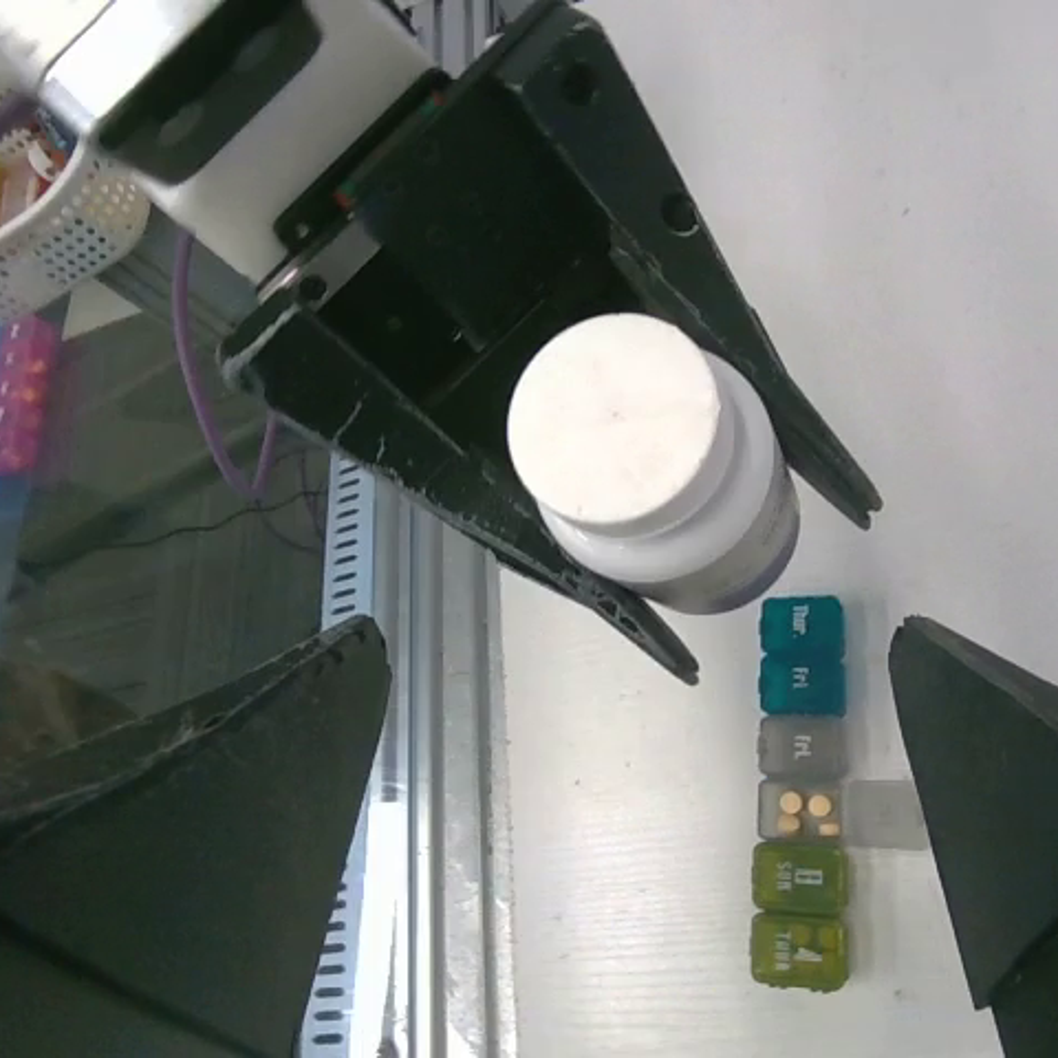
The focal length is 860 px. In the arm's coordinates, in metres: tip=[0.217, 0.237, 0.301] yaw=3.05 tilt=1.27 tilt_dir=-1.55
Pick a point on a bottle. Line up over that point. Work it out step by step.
Bottle: pixel (642, 446)
Spot straight below the gripper: (852, 780)
Error right in the picture: about 0.005 m (measured parallel to the ground, though from here the point appears left of the landing spot)
Error up in the picture: about 0.029 m
Picture right, in the arm's axes = (cos(yaw), sin(yaw)) = (cos(3.05), sin(3.05)) = (-0.996, 0.091)
Picture up, in the arm's axes = (-sin(yaw), cos(yaw)) = (-0.091, -0.996)
Move = error right * picture right + error up * picture up = 0.005 * (-0.996, 0.091) + 0.029 * (-0.091, -0.996) = (-0.008, -0.028) m
New position = tip + move = (0.217, 0.237) + (-0.008, -0.028) = (0.209, 0.209) m
Distance to move = sqrt((-0.008)^2 + (-0.028)^2) = 0.029 m
Already lined up (within 0.02 m)? 0.029 >= 0.02, so no
